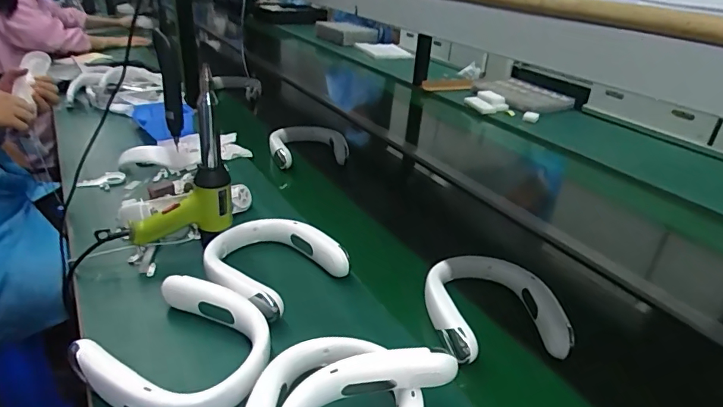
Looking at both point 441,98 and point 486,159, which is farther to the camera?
point 486,159

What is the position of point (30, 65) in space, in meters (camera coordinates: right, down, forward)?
(-0.726, -0.303, 1.017)

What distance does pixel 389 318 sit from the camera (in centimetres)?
73.7

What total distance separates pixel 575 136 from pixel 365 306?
1125 millimetres

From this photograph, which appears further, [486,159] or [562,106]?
[486,159]

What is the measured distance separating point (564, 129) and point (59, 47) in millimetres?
1835

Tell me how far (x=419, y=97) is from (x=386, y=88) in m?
0.70

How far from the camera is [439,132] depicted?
204.8cm

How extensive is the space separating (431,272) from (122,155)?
0.75 metres

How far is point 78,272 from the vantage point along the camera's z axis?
2.375 ft

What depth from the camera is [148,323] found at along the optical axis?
643 millimetres

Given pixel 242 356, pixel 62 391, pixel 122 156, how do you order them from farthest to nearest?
pixel 62 391, pixel 122 156, pixel 242 356

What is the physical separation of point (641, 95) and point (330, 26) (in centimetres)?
162.6

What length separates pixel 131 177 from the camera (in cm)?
101.2

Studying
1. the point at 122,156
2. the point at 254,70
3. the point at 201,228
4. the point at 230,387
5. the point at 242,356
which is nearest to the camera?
the point at 230,387

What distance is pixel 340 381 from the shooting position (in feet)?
1.61

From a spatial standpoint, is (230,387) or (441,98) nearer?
(230,387)

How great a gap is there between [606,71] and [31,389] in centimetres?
203.8

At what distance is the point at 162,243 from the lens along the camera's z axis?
0.80 metres

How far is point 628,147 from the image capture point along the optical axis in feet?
4.98

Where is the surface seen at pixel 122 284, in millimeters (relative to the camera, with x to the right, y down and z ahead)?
(-368, 125, 715)

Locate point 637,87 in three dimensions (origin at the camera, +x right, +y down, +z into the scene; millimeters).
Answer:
(977, -411, 1642)

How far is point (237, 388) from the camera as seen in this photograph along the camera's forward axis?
524 mm
